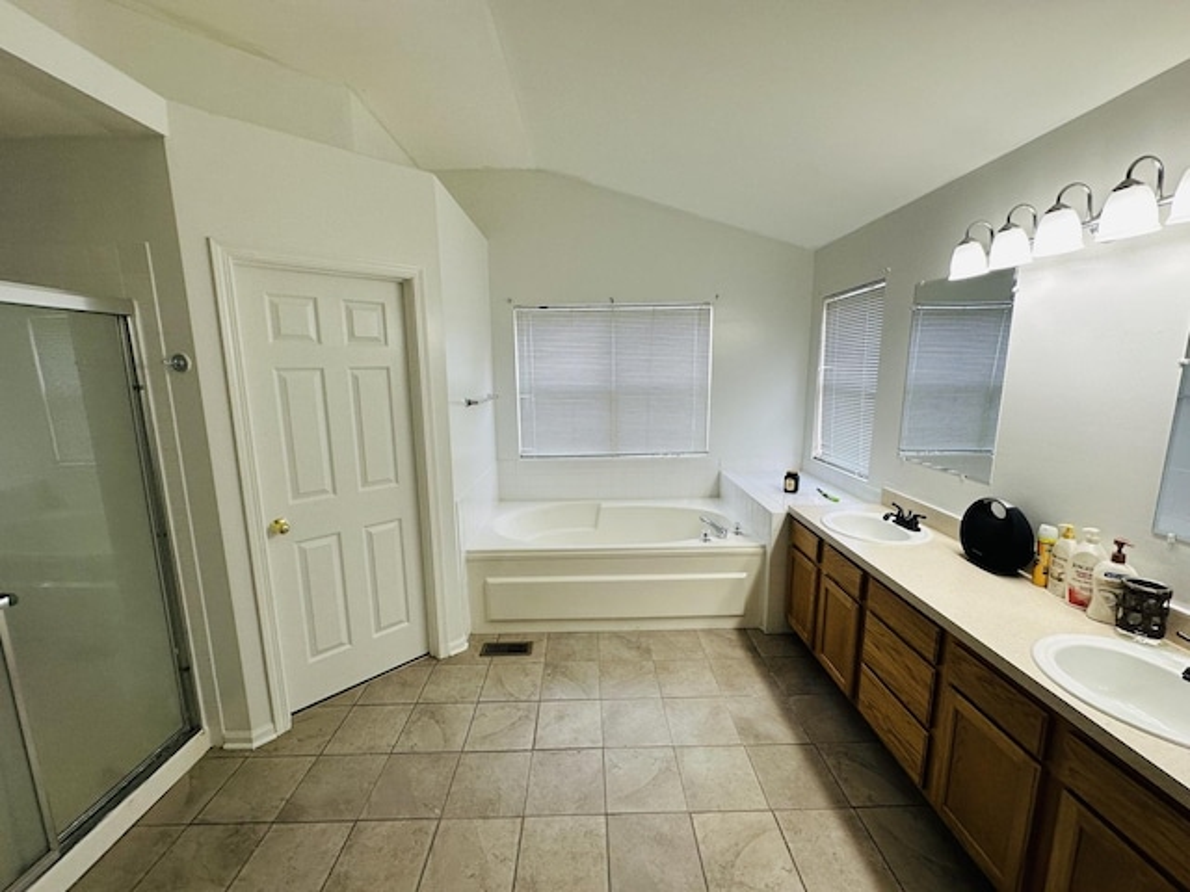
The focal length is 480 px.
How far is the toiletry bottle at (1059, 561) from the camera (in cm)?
157.5
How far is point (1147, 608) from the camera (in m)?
1.321
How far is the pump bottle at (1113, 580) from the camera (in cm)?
142.4
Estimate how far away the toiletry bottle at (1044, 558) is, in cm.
165.7
